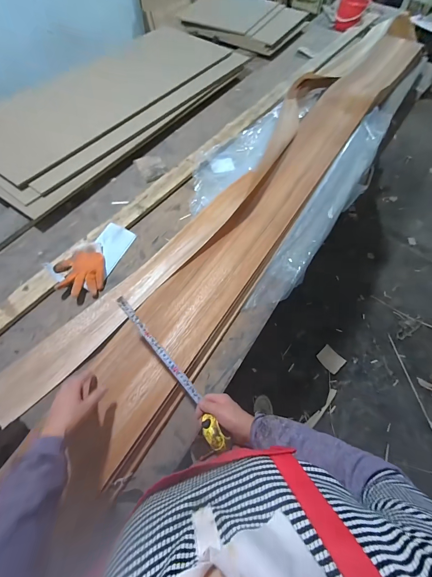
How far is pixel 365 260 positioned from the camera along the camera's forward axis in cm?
188.3

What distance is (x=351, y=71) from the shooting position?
1.299m

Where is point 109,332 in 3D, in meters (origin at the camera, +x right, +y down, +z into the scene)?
(-0.287, 0.120, 0.701)

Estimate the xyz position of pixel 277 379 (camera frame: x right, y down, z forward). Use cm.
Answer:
(35.9, 53.3, 151.9)

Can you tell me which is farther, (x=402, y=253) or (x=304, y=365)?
(x=402, y=253)

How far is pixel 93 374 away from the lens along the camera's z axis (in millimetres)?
624

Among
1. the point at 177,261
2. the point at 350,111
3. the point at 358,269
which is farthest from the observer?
the point at 358,269

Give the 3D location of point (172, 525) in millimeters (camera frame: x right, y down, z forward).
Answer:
(-43, 237, 260)

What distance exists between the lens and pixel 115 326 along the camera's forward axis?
2.320 feet

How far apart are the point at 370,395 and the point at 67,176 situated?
183.8 cm

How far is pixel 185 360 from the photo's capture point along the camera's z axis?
649 mm

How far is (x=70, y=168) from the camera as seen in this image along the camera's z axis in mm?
917

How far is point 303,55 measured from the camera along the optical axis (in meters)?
1.540

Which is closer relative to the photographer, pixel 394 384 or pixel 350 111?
pixel 350 111

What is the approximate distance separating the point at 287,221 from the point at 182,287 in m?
0.430

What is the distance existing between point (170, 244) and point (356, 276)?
1529 millimetres

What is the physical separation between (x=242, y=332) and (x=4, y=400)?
62.0 centimetres

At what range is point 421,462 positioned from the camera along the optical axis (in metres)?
1.363

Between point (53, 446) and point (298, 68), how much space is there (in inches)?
77.11

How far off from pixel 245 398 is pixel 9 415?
3.583ft

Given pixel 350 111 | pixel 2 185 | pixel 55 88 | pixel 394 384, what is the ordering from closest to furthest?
pixel 2 185
pixel 350 111
pixel 55 88
pixel 394 384

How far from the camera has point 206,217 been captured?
2.819ft
